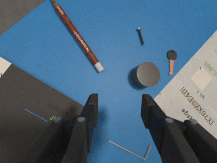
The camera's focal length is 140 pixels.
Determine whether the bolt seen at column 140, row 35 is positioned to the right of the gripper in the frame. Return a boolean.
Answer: True
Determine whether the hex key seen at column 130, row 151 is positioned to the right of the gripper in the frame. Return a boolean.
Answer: True
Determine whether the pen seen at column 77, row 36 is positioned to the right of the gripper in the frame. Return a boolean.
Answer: False
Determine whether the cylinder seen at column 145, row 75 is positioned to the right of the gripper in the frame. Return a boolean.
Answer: True
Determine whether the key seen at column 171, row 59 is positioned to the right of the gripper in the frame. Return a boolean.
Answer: True
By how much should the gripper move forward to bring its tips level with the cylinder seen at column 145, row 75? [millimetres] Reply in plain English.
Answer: To be level with the cylinder seen at column 145, row 75, the gripper must still advance 86 millimetres.
